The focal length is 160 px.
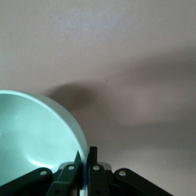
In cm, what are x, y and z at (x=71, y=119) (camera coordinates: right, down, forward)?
(-2.4, 1.9, 14.1)

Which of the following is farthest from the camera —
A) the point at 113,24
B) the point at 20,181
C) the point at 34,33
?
the point at 34,33

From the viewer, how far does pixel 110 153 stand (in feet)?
0.719

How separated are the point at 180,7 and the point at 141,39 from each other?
44 mm

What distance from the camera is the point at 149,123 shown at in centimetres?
19.1

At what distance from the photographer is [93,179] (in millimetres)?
99

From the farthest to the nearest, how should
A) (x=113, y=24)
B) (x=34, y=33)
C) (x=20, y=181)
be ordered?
(x=34, y=33) > (x=113, y=24) > (x=20, y=181)

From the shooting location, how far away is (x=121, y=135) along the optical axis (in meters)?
0.206

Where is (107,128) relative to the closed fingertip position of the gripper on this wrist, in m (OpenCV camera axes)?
(0.022, -0.021, 0.044)

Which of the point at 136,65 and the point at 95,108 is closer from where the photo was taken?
the point at 136,65

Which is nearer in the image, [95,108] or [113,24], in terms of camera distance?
[113,24]

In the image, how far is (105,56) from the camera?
0.583ft

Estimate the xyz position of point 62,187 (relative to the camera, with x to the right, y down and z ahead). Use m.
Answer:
(-0.020, 0.051, 0.089)

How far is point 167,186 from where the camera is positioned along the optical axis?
0.706 feet

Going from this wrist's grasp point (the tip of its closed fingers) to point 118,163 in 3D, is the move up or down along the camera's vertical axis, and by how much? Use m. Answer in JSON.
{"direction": "down", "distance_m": 0.032}

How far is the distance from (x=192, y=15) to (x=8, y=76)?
229 millimetres

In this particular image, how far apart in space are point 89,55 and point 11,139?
0.423 feet

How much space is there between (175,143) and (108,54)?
0.134 m

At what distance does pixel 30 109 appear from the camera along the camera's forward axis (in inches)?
6.74

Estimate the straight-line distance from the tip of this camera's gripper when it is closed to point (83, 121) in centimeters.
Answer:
5.8

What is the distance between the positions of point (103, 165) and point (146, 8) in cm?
15.0

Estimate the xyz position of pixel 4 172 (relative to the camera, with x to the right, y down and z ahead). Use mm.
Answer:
(-100, 80, 168)

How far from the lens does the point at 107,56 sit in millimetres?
177

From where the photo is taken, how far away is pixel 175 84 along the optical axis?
16.9cm

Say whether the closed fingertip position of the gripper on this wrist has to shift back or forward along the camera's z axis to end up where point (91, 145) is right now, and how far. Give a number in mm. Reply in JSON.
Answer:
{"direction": "forward", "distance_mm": 59}

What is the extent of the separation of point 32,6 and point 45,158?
0.175 meters
